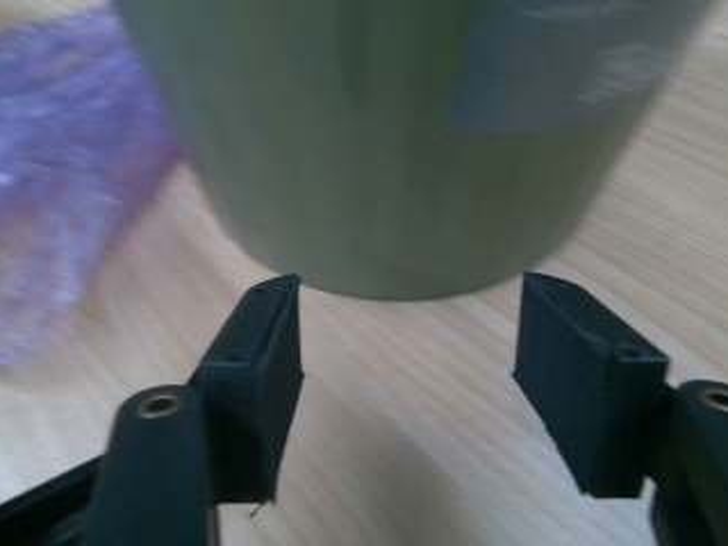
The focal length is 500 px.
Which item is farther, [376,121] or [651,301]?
[651,301]

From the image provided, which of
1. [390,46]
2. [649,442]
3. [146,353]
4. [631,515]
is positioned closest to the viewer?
[649,442]

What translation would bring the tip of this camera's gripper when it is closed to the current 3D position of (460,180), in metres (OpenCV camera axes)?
(0.014, -0.029, 0.009)

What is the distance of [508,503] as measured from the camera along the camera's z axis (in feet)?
0.407

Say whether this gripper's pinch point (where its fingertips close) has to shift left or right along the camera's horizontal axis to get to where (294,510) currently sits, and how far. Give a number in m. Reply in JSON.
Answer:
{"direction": "left", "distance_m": 0.027}

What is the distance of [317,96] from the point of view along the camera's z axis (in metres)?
0.103

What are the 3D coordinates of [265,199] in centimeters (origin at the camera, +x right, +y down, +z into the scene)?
(-2.7, -2.1, 13.8)

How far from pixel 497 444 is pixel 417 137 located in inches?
3.30

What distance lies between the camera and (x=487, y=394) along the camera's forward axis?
0.467 ft

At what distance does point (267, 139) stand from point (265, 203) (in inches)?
1.01

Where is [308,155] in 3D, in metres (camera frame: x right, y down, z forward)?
(-0.013, -0.028, 0.118)

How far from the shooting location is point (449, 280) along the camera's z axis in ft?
0.512

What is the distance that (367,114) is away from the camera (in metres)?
0.105

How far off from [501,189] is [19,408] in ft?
0.485

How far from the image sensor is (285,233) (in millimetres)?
148

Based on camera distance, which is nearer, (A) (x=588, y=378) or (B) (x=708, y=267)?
(A) (x=588, y=378)

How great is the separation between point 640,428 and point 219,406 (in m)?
0.060

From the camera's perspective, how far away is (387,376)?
14.6 centimetres

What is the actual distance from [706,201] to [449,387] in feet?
0.435

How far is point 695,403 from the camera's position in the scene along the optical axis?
0.206 feet

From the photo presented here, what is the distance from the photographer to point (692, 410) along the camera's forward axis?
0.203ft

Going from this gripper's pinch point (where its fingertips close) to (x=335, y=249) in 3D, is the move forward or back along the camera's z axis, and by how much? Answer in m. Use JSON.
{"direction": "forward", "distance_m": 0.033}

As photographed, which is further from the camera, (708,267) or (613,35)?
(708,267)

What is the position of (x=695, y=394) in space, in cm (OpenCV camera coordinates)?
(4.4, 1.6, 6.5)

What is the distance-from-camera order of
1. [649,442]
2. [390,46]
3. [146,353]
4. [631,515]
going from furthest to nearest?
[146,353] → [631,515] → [390,46] → [649,442]

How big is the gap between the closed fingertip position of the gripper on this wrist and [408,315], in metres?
0.048

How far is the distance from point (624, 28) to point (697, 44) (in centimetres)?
22.7
